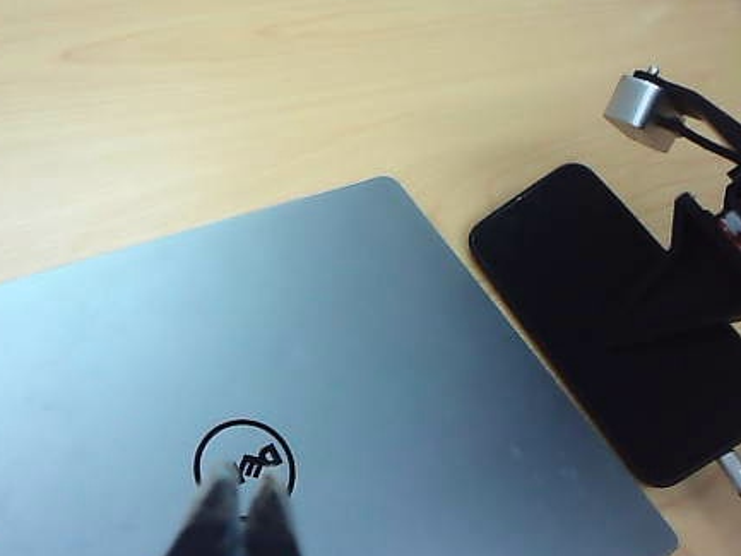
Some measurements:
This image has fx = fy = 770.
Looking at the image, does the phone at (596, 295) sit to the right of the end effector?
[a] No
[b] Yes
[b] Yes
how far do the fingers have to go forward to get to the phone at (596, 295)
[a] 27.7 centimeters
[b] 9.9 centimeters
[c] 16.6 centimeters
[a] 27.7 centimeters
